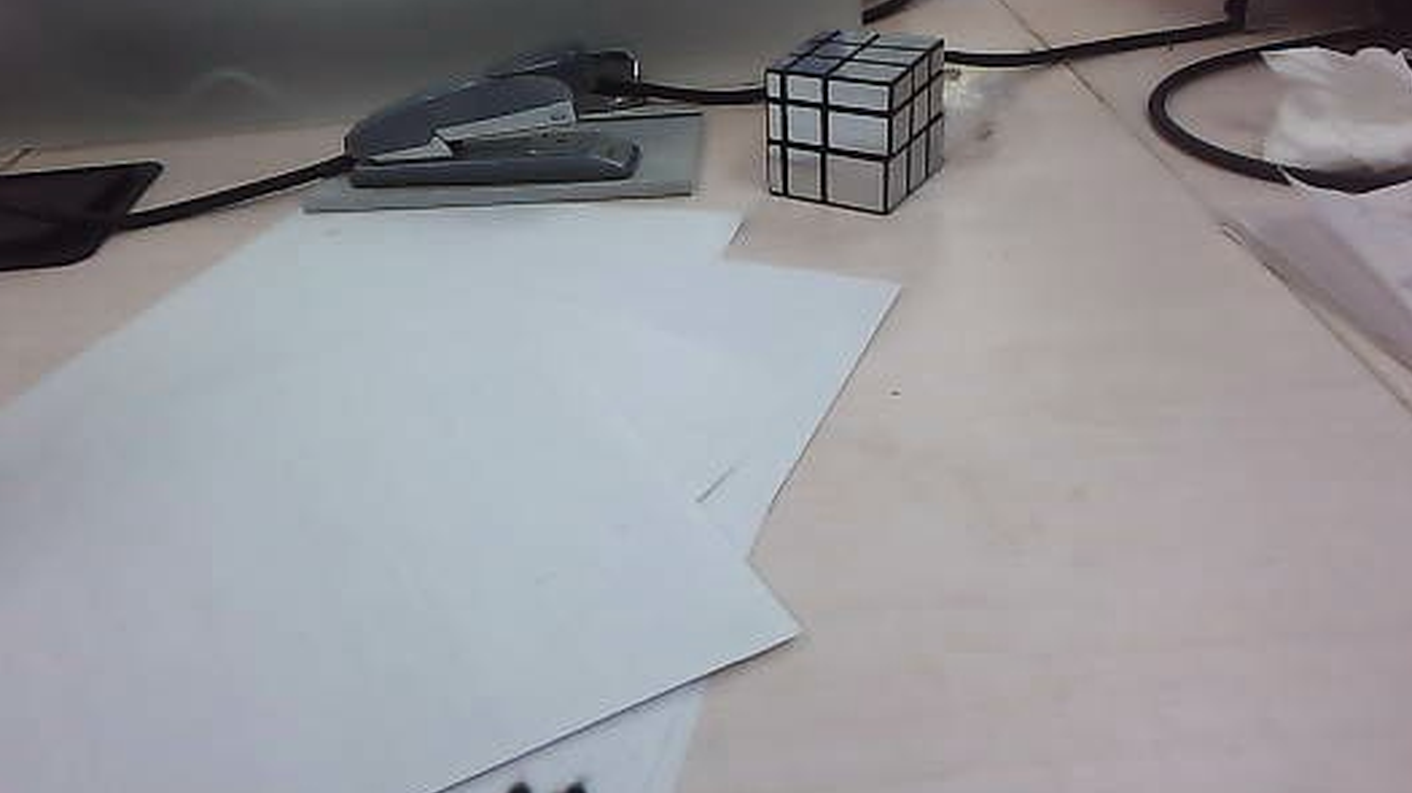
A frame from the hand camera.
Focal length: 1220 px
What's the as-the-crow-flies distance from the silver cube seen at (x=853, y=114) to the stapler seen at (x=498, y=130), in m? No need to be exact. 0.17 m
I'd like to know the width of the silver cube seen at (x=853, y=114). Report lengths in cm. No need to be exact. 8 cm
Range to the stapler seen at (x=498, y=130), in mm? 563 mm
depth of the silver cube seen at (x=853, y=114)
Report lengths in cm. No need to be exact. 50 cm
